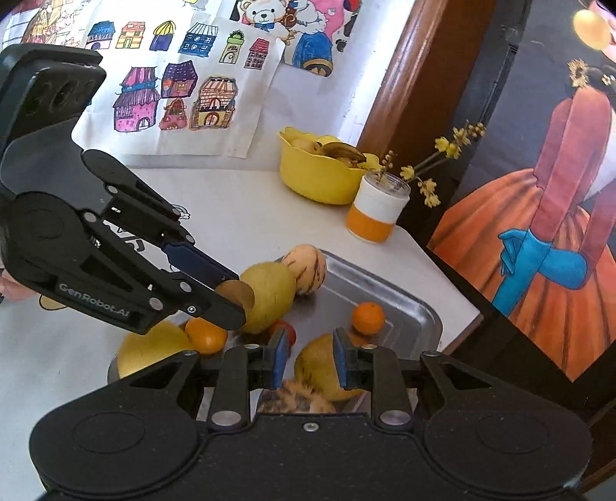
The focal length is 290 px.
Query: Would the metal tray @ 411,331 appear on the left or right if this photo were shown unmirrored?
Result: right
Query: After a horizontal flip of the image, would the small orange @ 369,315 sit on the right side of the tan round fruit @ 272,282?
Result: no
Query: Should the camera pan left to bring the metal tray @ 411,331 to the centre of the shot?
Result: no
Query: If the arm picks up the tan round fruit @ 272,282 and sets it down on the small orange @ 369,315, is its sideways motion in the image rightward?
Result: yes
